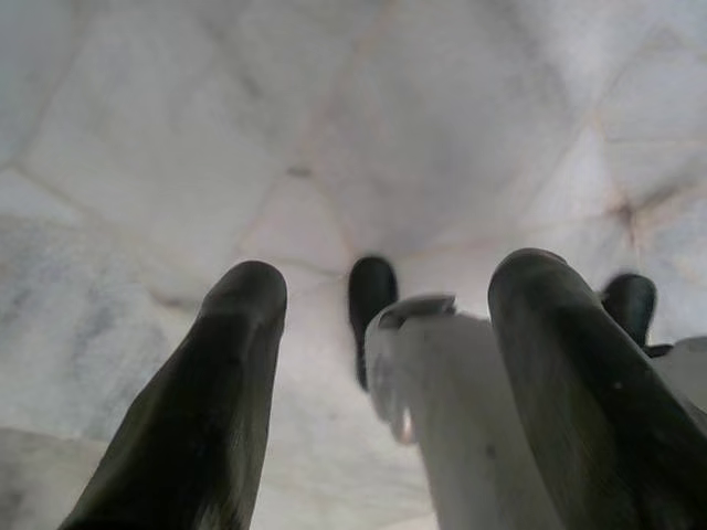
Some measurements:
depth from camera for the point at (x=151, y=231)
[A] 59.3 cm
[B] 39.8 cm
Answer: [A] 59.3 cm
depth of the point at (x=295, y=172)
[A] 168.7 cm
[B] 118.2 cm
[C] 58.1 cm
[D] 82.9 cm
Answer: [C] 58.1 cm
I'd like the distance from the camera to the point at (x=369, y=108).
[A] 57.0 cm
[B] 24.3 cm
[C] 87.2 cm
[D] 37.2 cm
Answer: [A] 57.0 cm
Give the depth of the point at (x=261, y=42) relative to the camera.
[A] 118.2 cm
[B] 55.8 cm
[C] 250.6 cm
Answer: [B] 55.8 cm
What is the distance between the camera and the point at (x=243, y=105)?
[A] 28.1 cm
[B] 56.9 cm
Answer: [B] 56.9 cm
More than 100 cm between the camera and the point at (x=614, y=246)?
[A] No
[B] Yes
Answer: [A] No
